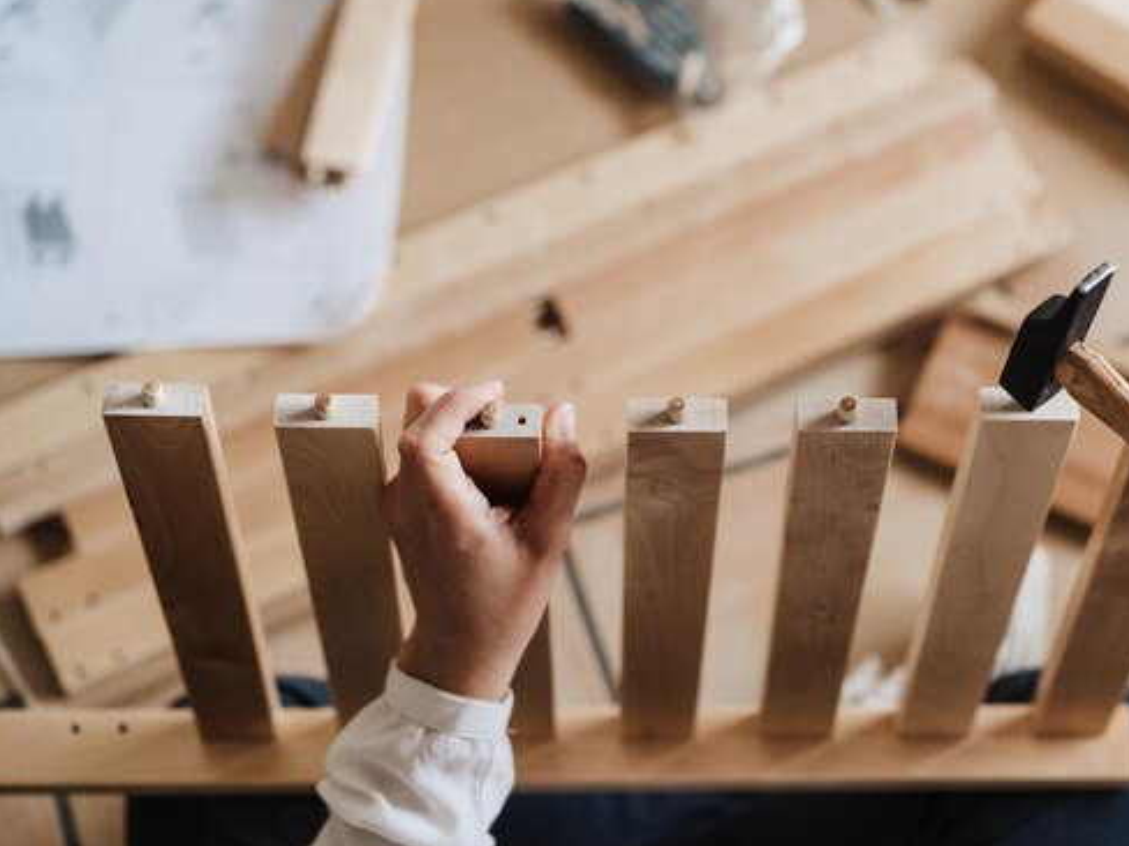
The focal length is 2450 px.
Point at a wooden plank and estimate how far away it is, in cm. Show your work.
Pixel: (676, 334)
Edge pixels: (38, 618), (1030, 174)
Apparent span = √((1030 − 38)² + (618 − 174)²) = 1087 px
Real span ≈ 89.9 cm
Depth = focal length × real span ÷ apparent span = 2450 × 89.9 ÷ 1087 = 202.6 cm
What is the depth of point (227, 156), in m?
1.977
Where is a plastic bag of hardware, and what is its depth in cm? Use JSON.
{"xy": [690, 12], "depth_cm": 208.5}
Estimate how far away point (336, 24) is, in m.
2.028
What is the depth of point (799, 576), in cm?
136.7
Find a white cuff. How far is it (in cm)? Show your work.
Pixel: (447, 708)
Edge pixels: (387, 689), (505, 726)
Apparent span = √((505 − 387)² + (726 − 689)²) = 124 px
Real span ≈ 6.3 cm
Depth = focal length × real span ÷ apparent span = 2450 × 6.3 ÷ 124 = 124.5 cm
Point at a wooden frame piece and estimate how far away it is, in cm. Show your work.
Pixel: (193, 553)
Edge pixels: (146, 382), (244, 738)
Apparent span = √((244 − 146)² + (738 − 382)²) = 369 px
Real span ≈ 20.0 cm
Depth = focal length × real span ÷ apparent span = 2450 × 20.0 ÷ 369 = 132.8 cm
